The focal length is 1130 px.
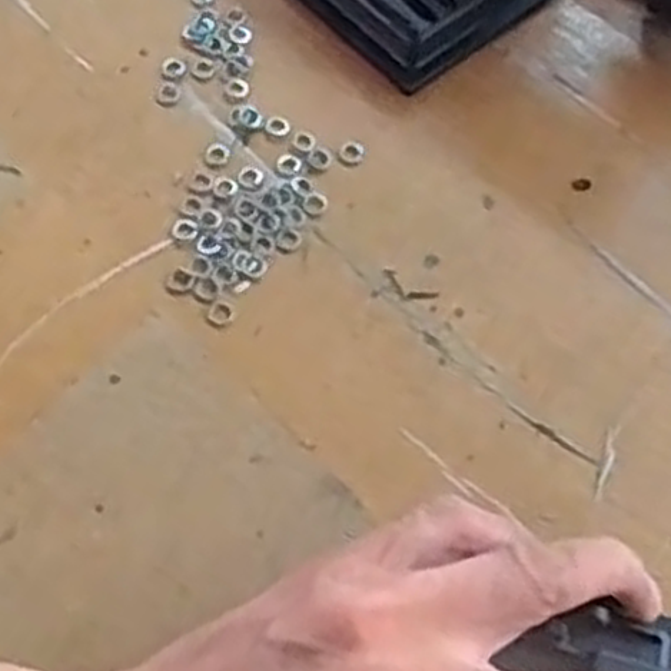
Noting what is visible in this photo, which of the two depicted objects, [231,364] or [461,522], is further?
[231,364]

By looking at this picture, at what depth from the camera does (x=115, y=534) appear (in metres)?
0.31

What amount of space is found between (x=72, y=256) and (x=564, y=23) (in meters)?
0.20

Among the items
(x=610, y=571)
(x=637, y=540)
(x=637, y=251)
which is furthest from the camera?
(x=637, y=251)

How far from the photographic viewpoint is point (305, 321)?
0.34m

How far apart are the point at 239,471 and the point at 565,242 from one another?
12.9 cm

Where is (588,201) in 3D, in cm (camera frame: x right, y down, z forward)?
(8.3, -4.4, 36.9)

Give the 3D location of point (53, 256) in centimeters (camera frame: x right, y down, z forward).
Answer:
(-8.7, -2.4, 34.4)

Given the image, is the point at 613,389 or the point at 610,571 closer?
the point at 610,571

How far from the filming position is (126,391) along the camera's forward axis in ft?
1.07

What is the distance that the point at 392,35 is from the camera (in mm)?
383

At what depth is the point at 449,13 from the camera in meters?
0.38

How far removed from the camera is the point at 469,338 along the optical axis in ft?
1.12

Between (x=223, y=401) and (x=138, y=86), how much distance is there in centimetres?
12.0

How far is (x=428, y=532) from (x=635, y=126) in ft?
0.60

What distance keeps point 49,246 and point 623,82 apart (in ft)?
0.67

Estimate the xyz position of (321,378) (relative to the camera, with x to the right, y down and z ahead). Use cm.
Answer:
(-0.4, 1.2, 33.3)

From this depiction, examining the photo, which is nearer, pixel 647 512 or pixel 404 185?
pixel 647 512

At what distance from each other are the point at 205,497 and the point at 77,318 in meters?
0.07

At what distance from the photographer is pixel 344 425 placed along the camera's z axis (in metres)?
0.33

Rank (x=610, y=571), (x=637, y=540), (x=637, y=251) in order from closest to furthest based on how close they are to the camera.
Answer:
(x=610, y=571)
(x=637, y=540)
(x=637, y=251)

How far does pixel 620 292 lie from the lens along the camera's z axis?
354mm

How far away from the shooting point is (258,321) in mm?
340
